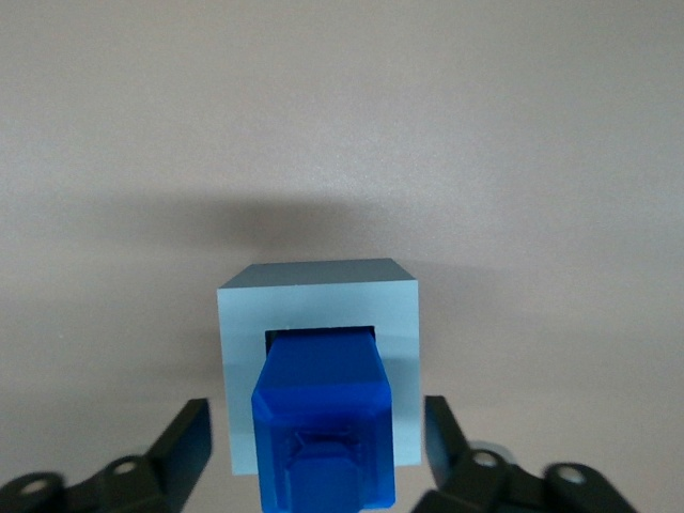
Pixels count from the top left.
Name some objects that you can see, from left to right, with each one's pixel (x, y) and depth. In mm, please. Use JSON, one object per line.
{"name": "blue plastic block", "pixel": [322, 400], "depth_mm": 133}
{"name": "light blue square block", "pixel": [379, 294], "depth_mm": 185}

